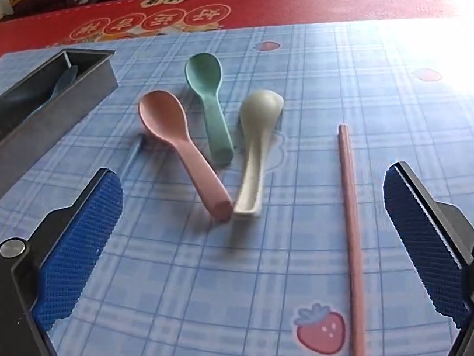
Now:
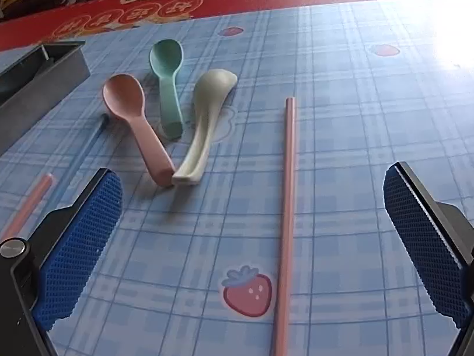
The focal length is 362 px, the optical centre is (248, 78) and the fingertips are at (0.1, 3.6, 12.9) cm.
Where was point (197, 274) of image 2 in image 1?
[266, 314]
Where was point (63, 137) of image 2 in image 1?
[95, 156]
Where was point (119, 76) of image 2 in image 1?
[156, 93]
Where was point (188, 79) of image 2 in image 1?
[229, 98]
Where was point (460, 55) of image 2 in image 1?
out of view
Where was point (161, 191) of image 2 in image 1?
[216, 224]
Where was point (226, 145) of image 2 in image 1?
[281, 174]
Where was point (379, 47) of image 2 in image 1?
[421, 71]
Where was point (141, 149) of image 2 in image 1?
[192, 176]
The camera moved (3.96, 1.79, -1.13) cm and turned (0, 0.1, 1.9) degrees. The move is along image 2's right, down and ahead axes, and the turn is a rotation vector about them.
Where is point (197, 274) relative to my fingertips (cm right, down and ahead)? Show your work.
In image 1: (266, 314)
Lens distortion: too large to triangulate
Estimated depth ≈ 16.7 cm
Right of the camera ≈ -2.7 cm
Down from the camera ≈ 10.2 cm
Offset = (right, down, depth) − fingertips = (-2.7, 10.2, 16.7) − (0.1, 3.6, 12.9) = (-2.8, 6.6, 3.8) cm
Between the fingers? no
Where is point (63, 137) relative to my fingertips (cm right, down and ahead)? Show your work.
In image 1: (95, 156)
Lens distortion: too large to triangulate
Estimated depth ≈ 29.6 cm
Right of the camera ≈ -16.9 cm
Down from the camera ≈ 5.3 cm
Offset = (right, down, depth) − fingertips = (-16.9, 5.3, 29.6) − (0.1, 3.6, 12.9) = (-17.0, 1.7, 16.7) cm
Between the fingers? no
